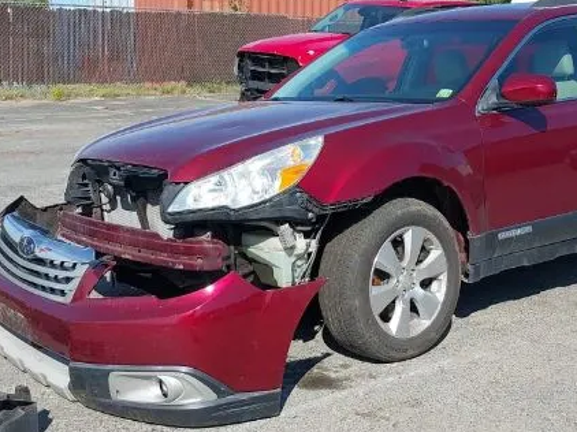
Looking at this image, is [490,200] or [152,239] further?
[490,200]

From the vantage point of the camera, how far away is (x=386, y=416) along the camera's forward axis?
14.2ft

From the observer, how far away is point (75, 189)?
4916mm

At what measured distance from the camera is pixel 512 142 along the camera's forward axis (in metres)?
5.29

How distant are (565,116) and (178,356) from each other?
2.78 meters

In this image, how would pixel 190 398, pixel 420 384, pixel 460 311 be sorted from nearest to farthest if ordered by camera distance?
pixel 190 398 < pixel 420 384 < pixel 460 311

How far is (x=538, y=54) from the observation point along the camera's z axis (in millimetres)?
5624

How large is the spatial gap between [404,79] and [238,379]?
2290 millimetres

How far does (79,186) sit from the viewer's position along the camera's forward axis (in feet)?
16.1

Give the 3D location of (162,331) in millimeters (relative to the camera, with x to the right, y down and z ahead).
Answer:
(-472, 432, 3924)

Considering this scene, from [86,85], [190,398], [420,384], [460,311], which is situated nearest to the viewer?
[190,398]

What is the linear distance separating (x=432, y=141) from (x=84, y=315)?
1859mm

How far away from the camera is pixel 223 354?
13.1 feet

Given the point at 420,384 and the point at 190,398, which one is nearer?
the point at 190,398

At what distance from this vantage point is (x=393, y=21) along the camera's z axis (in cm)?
657

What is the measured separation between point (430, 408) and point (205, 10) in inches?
1058

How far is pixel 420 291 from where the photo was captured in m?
4.88

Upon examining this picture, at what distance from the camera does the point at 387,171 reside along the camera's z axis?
4679mm

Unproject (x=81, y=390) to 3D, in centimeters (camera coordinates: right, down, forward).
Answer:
(-79, 67, 405)

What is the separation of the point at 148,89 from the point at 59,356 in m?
21.1

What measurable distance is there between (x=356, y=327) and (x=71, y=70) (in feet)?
67.9

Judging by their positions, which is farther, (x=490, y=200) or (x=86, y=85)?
(x=86, y=85)

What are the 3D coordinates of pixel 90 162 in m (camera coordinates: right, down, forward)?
(-0.90, -0.25, 4.80)
